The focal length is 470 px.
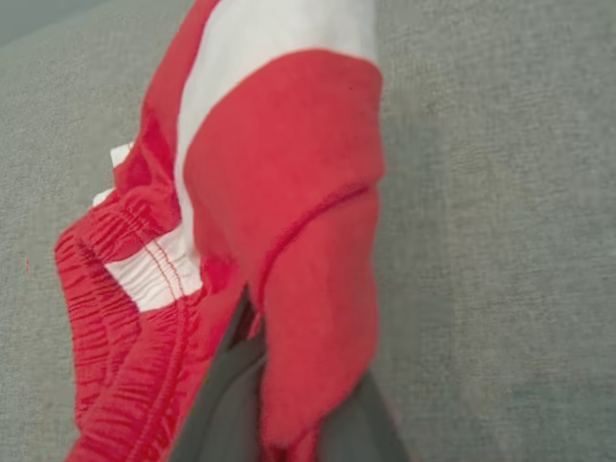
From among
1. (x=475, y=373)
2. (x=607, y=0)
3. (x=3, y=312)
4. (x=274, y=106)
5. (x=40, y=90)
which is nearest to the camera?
(x=274, y=106)

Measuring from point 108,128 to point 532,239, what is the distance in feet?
0.655

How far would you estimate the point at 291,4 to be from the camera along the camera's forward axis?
91mm

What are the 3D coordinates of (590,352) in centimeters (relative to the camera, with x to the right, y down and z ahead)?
(8.4, 3.6, 14.3)

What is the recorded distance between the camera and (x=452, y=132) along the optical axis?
177mm

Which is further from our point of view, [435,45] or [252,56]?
[435,45]

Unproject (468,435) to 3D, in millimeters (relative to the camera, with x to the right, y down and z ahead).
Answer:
(49, 62, 144)

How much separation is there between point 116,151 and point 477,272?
170mm

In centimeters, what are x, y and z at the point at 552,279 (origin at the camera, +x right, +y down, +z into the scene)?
(7.7, 1.5, 15.2)

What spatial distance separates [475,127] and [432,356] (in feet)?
0.276

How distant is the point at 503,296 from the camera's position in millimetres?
154

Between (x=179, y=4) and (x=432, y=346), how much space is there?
0.224m

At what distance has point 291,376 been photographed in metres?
0.073

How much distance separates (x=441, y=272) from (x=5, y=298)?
202 mm

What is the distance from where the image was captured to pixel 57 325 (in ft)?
0.655

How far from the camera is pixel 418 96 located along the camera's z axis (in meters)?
0.186

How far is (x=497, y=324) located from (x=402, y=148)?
0.235 feet

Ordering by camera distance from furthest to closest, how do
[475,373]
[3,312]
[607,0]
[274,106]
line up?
[3,312], [607,0], [475,373], [274,106]

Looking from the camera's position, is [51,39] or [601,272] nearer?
[601,272]

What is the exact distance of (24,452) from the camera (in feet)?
0.609

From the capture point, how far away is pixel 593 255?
0.496 ft

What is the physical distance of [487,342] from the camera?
151 mm
